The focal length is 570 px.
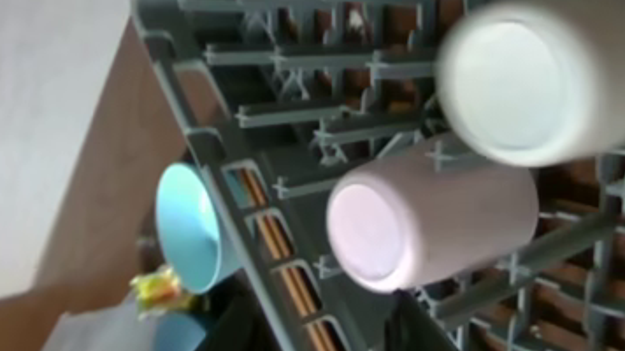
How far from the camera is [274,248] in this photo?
1.216 ft

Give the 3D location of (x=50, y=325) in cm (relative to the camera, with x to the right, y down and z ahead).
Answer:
(-54.2, 30.8, 119.7)

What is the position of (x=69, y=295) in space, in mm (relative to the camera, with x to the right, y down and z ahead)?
(-439, 216, 1044)

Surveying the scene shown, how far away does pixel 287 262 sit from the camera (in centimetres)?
36.7

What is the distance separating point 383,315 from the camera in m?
0.372

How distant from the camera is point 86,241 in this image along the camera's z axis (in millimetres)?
928

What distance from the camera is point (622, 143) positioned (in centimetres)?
18.8

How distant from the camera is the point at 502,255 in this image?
274 mm

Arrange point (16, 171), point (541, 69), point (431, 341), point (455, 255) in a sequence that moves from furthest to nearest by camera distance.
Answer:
1. point (16, 171)
2. point (455, 255)
3. point (541, 69)
4. point (431, 341)

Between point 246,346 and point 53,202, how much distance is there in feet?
3.325

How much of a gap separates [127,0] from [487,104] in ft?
1.829

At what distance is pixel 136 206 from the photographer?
29.27 inches

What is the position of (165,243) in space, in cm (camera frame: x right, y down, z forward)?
(-14.4, 6.6, 56.8)

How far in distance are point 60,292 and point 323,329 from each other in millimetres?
891

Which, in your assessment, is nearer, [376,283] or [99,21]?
[376,283]

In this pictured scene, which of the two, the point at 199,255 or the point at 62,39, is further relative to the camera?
the point at 62,39

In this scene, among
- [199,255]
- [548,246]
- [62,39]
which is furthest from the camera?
[62,39]

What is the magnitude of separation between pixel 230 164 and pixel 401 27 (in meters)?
0.145

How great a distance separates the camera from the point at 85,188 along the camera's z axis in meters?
0.890

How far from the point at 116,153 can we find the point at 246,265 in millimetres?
477

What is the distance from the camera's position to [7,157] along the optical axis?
0.816 metres

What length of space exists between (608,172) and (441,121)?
0.095m

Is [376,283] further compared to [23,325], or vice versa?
[23,325]
